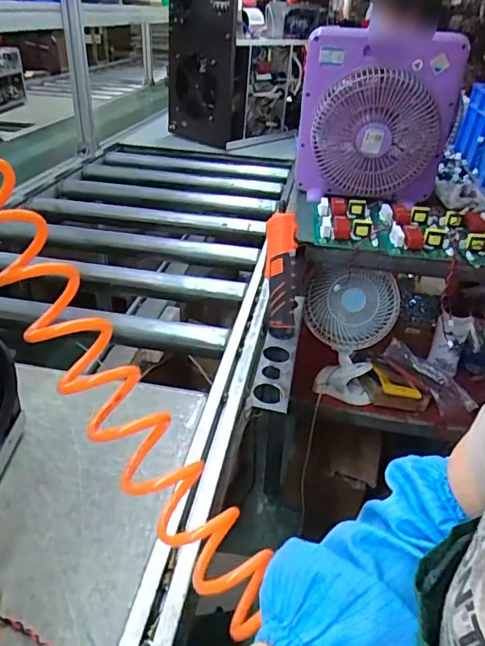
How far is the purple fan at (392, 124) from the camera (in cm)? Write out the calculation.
Opposite edges: (372, 22), (372, 199)
Real size: about 37.7 cm
Apparent size = 199 - 22 = 177 px
Focal length: about 500 px
Distance from the camera = focal length * real size / apparent size = 500 * 37.7 / 177 = 106.5 cm
